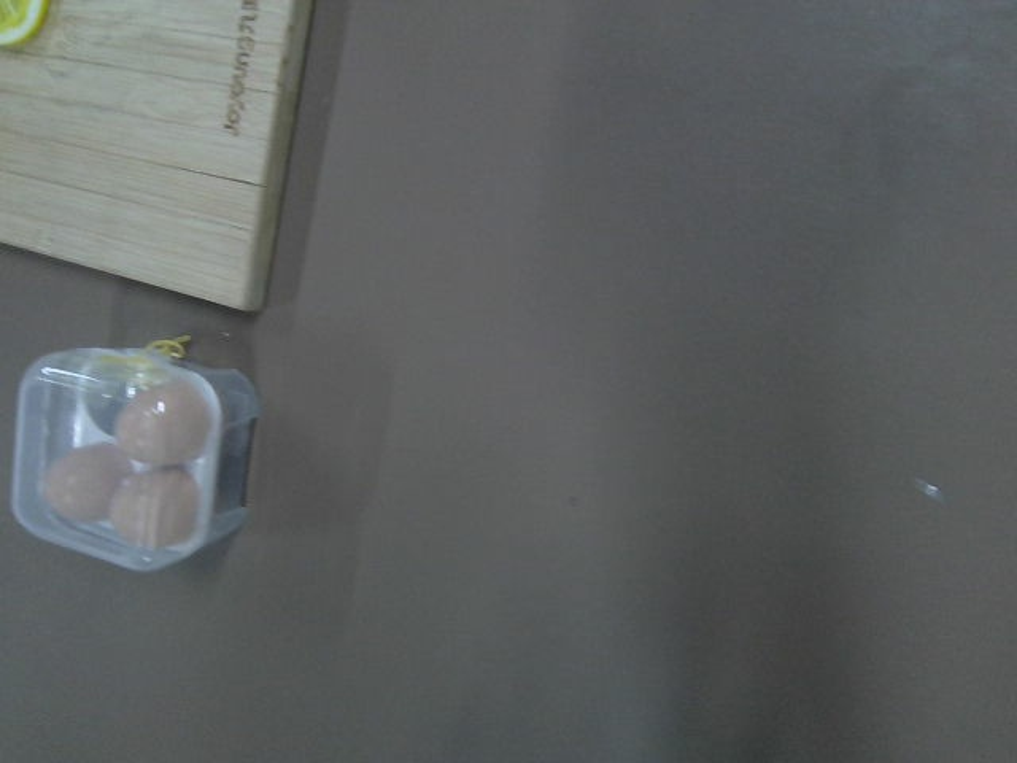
Input: How wide must the gripper open to fit around the egg near column 153, row 512? Round it. Tell me briefly.
Output: Edge to edge, the egg near column 153, row 512 spans 0.04 m.
